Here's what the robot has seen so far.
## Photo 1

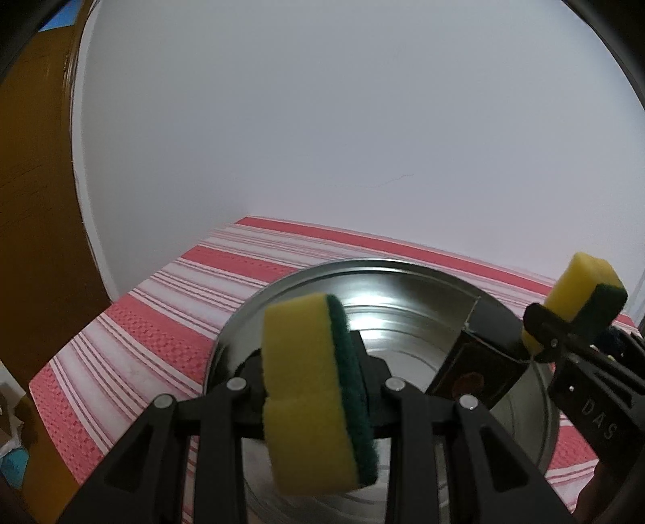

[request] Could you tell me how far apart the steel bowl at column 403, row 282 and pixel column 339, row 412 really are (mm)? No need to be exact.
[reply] 203 millimetres.
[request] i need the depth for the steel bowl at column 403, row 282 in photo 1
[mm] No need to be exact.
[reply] 245 millimetres.
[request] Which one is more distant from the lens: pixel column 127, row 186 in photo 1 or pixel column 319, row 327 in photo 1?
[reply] Pixel column 127, row 186 in photo 1.
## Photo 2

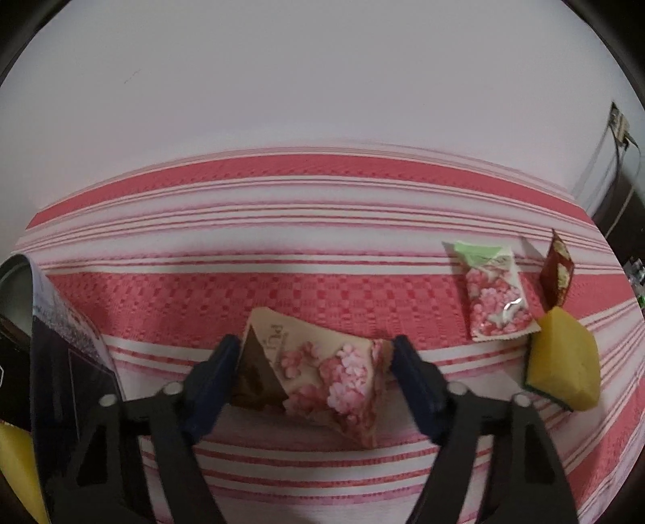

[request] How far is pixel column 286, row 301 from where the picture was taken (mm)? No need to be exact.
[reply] 149 millimetres.
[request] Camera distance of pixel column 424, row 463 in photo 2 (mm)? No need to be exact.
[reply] 91 millimetres.
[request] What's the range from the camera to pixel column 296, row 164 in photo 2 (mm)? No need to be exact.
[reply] 255 millimetres.
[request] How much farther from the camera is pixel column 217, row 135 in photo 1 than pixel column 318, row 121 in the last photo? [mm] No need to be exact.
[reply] 207 millimetres.
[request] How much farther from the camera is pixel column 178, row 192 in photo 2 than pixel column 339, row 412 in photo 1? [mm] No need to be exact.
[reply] 166 millimetres.
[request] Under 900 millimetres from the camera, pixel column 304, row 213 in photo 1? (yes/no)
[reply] Yes.
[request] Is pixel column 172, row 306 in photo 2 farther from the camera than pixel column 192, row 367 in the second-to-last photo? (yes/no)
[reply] No.
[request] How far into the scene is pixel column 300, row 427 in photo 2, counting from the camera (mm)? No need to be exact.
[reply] 105 millimetres.
